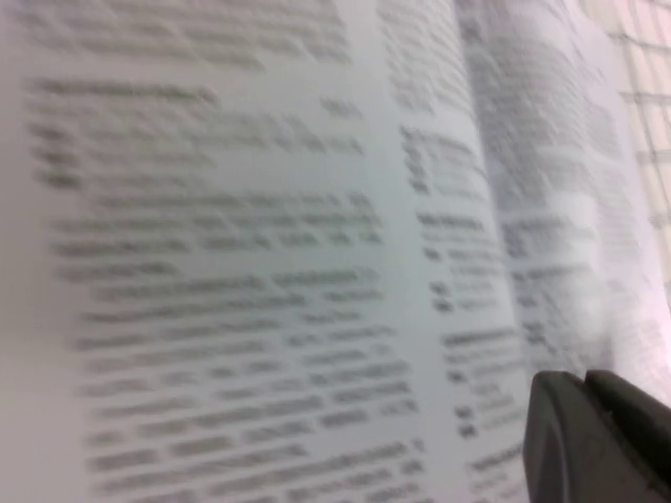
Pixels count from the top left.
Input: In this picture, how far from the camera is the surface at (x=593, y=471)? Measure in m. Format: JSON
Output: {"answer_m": 0.079}
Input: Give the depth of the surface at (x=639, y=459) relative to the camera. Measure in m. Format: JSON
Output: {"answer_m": 0.083}
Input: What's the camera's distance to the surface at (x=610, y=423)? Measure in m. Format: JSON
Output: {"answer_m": 0.091}
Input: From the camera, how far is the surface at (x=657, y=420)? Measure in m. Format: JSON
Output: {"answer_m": 0.091}
